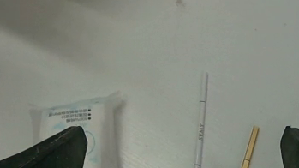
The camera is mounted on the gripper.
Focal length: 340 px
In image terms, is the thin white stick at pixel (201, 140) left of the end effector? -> No.
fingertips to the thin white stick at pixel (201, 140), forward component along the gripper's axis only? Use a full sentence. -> The fingertips would draw even with the thin white stick at pixel (201, 140) after a forward move of 11.7 centimetres.
